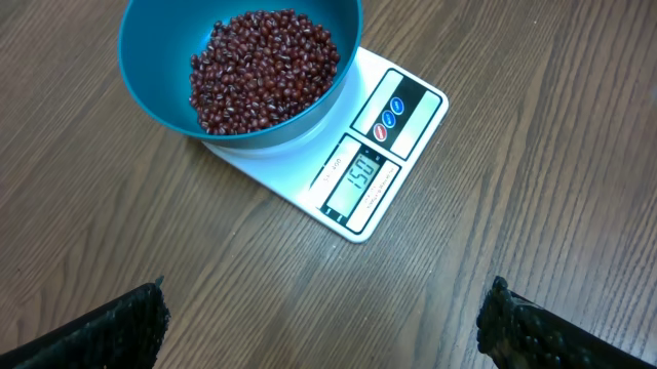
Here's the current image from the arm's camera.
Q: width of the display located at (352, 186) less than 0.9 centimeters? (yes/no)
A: No.
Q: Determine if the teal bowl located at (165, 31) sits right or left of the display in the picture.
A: left
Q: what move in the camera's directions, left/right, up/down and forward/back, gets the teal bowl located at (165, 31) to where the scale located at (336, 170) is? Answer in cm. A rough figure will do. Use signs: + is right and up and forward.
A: +13, -11, +2
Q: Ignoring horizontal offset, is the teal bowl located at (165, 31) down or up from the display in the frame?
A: up
